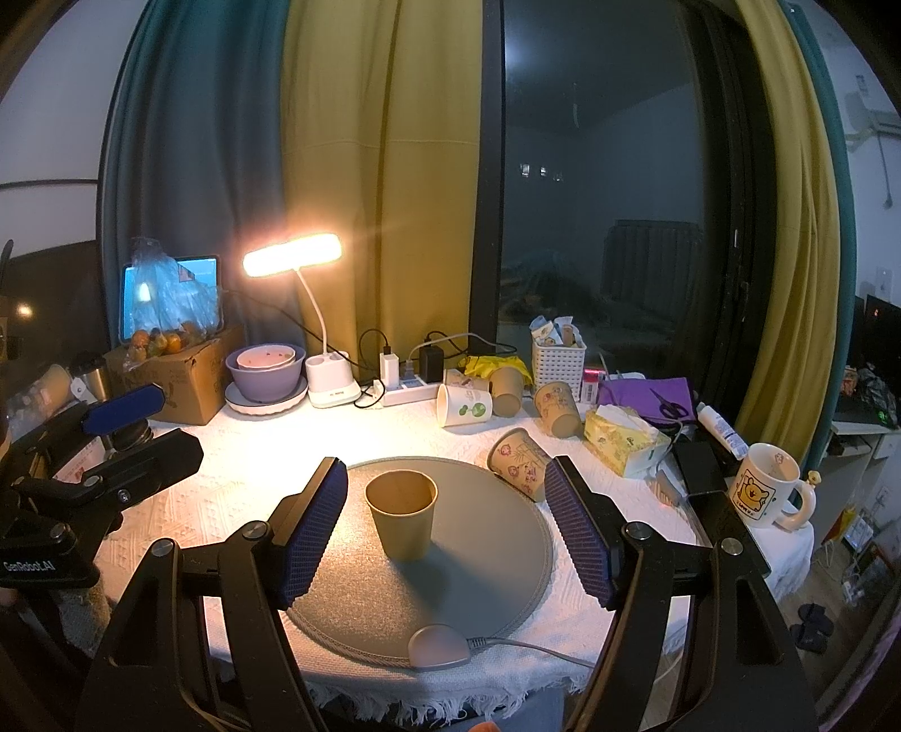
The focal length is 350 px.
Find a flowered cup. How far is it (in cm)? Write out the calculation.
Pixel: (518, 462)
Edges: (510, 484), (538, 445)
Apparent span = sqrt((538 - 510)^2 + (484 - 445)^2) = 48 px
Physical span ≈ 6.0 cm
Depth = focal length * physical span / apparent span = 350 * 6.0 / 48 = 43.8 cm
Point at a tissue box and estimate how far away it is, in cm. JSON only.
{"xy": [619, 439], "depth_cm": 44.4}
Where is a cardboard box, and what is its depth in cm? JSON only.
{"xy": [186, 377], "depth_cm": 47.1}
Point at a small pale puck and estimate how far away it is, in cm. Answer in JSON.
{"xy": [438, 647], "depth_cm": 21.1}
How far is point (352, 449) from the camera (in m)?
0.51
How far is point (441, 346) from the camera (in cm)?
71.1
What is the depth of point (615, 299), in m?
0.93
